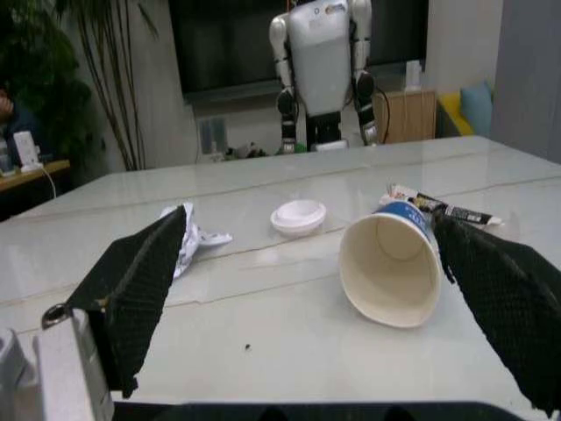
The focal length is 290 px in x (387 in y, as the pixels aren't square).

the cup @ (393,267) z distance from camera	10.9in
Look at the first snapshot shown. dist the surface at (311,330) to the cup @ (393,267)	3.6in
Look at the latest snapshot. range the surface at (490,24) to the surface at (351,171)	84.2in
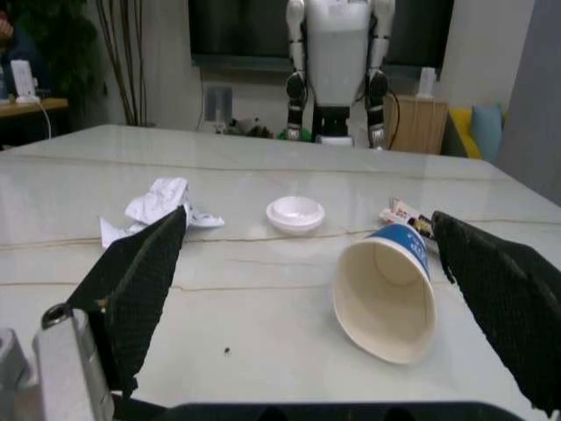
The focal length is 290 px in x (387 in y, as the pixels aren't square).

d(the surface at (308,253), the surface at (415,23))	83.2in
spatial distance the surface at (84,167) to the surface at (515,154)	69.7in
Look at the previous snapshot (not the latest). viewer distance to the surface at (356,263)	11.2in
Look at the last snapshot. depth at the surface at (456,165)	30.0in
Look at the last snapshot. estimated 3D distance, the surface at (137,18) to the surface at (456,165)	96.8in
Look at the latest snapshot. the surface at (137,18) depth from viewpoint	89.0in
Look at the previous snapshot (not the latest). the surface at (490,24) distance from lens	79.8in
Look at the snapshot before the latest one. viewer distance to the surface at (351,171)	27.1in
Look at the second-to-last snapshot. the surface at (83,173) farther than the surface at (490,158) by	84.2in
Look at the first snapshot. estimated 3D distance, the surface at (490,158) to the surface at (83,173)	127.2in
